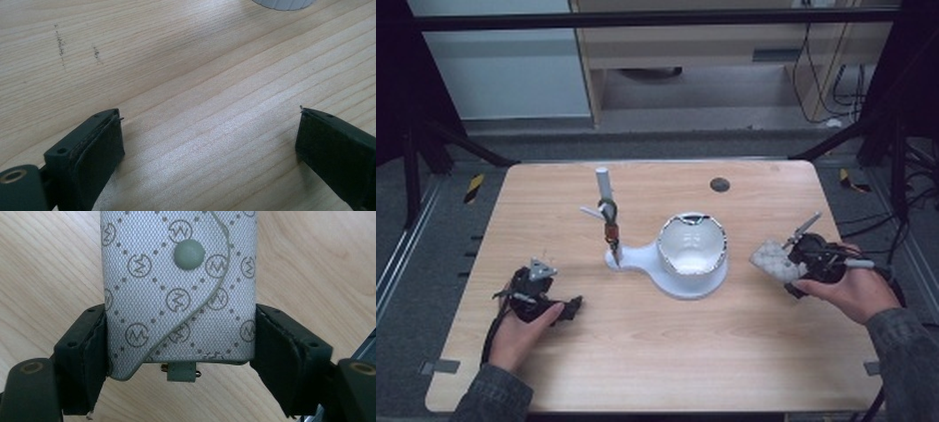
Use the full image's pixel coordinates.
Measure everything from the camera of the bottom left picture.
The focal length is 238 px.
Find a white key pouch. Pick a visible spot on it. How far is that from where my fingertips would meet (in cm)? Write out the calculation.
Where the fingertips would meet: pixel (179, 317), depth ≈ 11.2 cm
White key pouch: pixel (175, 255), depth ≈ 7.7 cm
Ahead = object depth − fingertip depth = 7.7 − 11.2 = -3.5 cm
Right of the fingertips ≈ -0.4 cm
Down from the fingertips ≈ -2.2 cm
Total distance = √(ahead² + right² + down²) = √((-3.5)² + (-0.4)² + (-2.2)²) = 4.2 cm
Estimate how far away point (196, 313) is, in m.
0.081
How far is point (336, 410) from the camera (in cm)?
6.2
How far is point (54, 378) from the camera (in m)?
0.062
